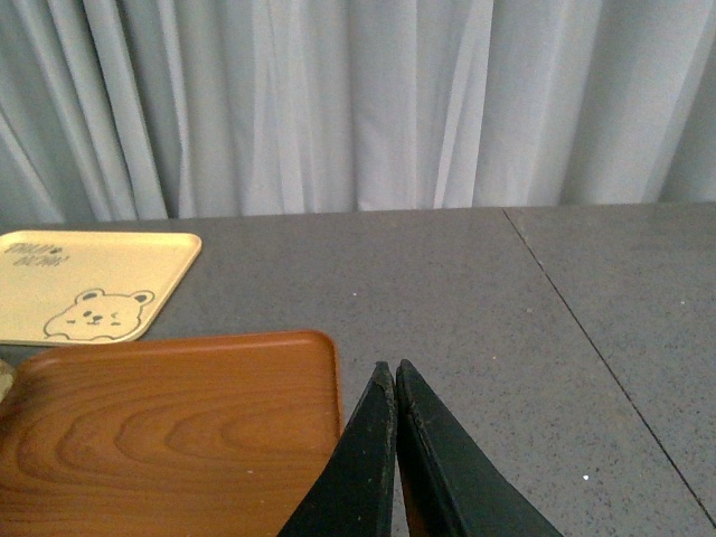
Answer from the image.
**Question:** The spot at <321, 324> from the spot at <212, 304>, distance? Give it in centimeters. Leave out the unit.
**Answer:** 13.4

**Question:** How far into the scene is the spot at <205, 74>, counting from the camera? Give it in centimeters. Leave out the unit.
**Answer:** 59.2

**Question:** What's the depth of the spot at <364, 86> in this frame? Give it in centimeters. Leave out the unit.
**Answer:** 59.4

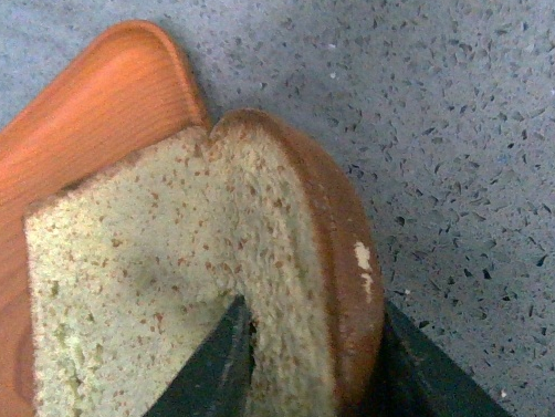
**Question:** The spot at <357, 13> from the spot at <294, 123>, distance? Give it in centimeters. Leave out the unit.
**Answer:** 3.8

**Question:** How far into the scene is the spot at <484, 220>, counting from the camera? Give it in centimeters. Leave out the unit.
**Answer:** 11.0

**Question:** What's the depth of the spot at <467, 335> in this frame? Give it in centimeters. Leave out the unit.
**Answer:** 10.9

